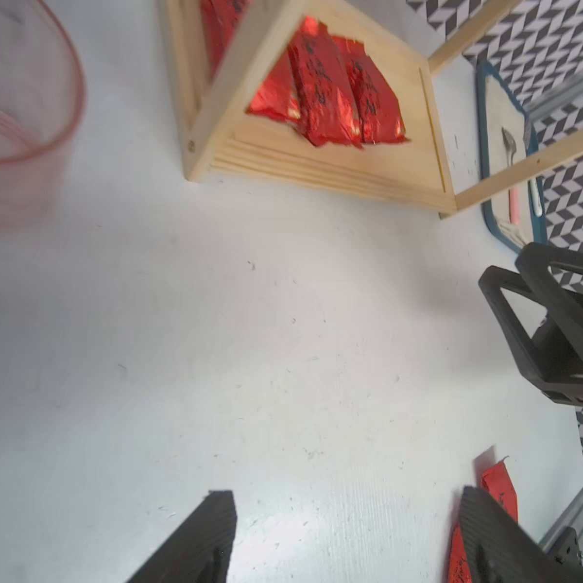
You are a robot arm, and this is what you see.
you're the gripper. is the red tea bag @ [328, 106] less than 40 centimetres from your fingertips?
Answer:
yep
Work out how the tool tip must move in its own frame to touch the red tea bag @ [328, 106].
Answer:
0.2 centimetres left, 10.8 centimetres up and 22.7 centimetres forward
